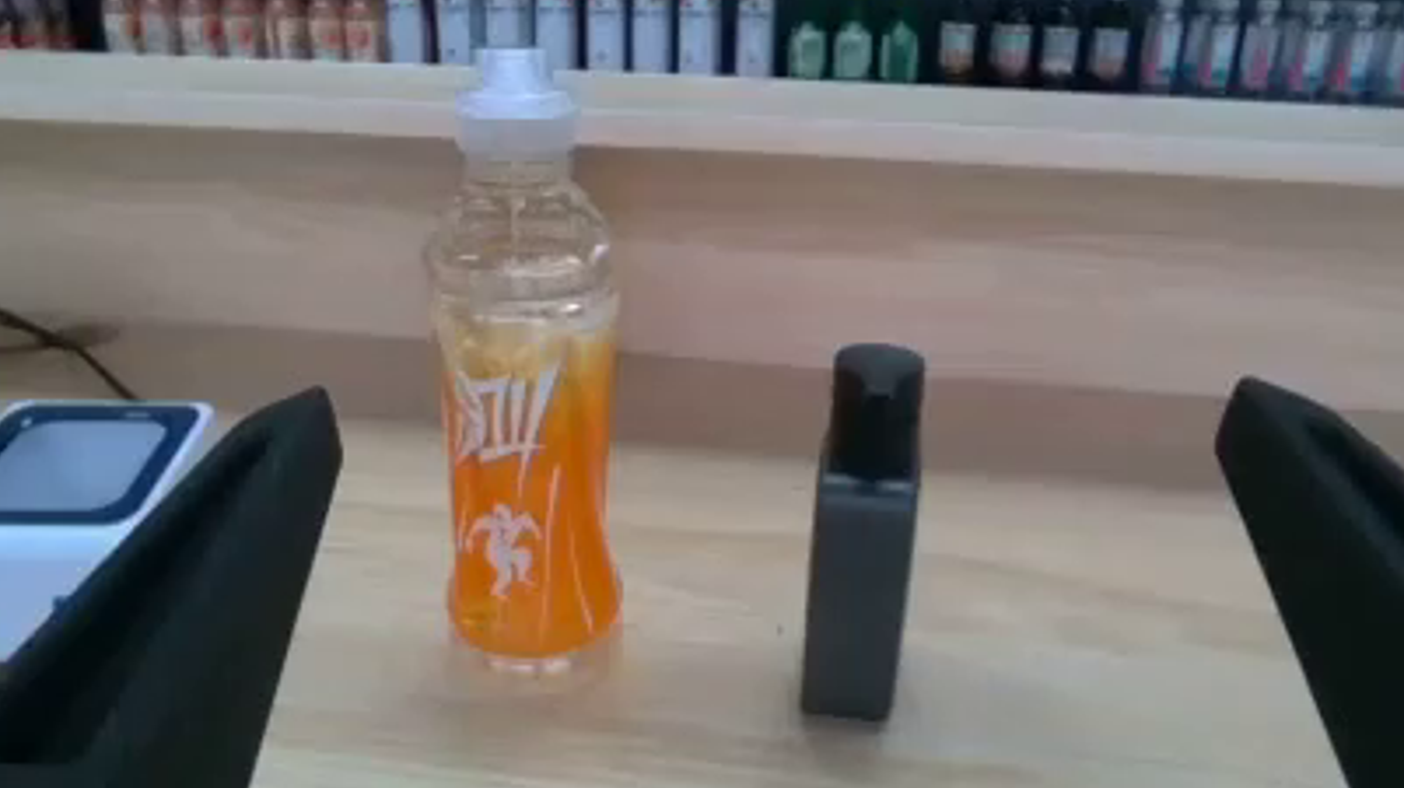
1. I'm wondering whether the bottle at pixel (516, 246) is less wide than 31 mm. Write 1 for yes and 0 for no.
0
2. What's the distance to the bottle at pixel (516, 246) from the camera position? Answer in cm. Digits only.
36
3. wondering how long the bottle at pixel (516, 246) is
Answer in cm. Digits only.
22
